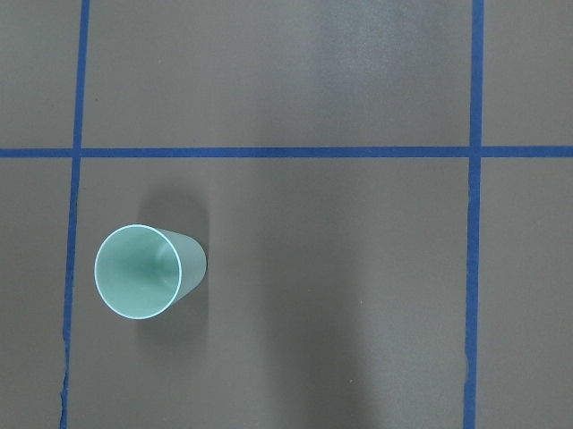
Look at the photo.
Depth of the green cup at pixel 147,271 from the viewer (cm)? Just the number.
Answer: 41.2
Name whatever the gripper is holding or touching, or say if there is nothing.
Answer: Nothing that can be seen.
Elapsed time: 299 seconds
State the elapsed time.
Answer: 299 seconds
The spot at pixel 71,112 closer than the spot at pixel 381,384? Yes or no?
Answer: No
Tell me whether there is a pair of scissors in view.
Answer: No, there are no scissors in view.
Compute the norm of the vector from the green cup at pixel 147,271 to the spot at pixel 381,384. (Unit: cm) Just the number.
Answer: 25.0
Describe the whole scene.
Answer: A pale green cup sits on a plain grey surface, with its open end facing the left side of the view. Blue lines cross the surface, one running horizontally and two running roughly vertically. The rest of the surface is empty apart from soft shadows.
